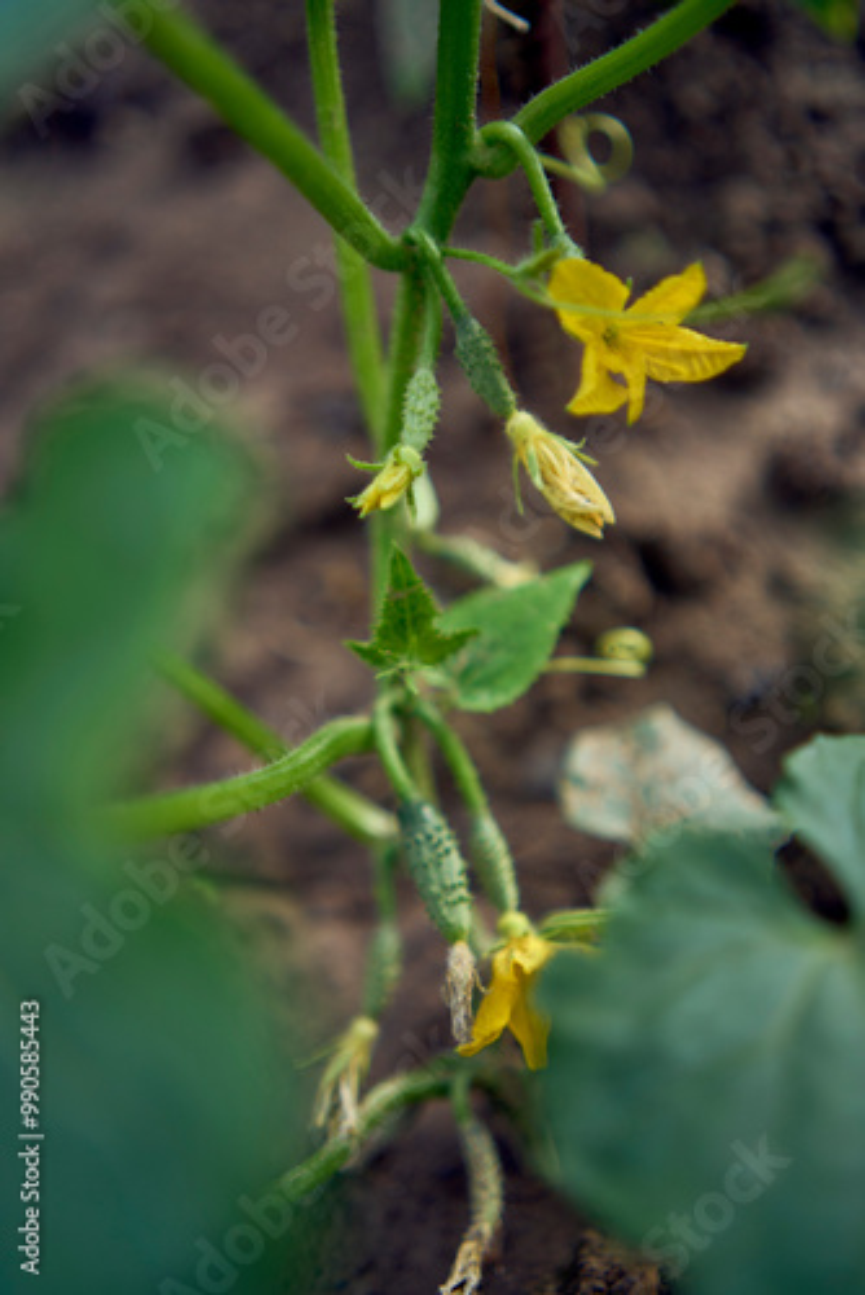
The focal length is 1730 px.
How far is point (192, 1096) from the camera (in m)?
0.258
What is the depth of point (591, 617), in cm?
56.4
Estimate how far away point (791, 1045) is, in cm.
30.6
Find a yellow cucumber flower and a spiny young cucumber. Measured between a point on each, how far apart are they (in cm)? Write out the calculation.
Yellow cucumber flower: pixel (633, 335), depth ≈ 36.4 cm
Spiny young cucumber: pixel (436, 868), depth ≈ 39.5 cm
Offset across the image ≈ 12.3 cm
Depth offset = 39.5 - 36.4 = 3.1 cm
Distance = √(offset across the image² + depth offset²) = √(12.3² + 3.1²) = 12.7 cm
